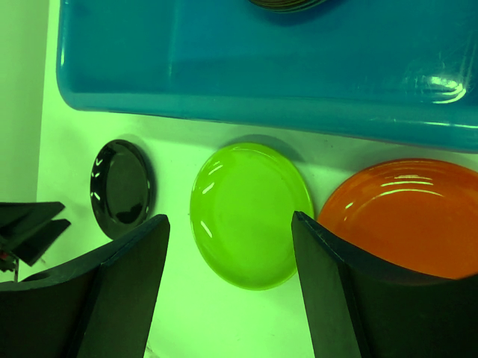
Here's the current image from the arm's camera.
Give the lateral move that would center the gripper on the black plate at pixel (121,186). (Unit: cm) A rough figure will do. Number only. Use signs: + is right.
-17
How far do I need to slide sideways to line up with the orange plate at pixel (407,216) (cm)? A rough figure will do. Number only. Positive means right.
+13
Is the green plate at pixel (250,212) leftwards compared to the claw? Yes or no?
No.
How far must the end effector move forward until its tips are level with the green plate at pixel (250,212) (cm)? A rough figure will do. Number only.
9
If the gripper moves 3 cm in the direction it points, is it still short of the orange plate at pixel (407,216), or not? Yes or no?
Yes.
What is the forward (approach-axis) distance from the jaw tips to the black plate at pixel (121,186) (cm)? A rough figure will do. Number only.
19
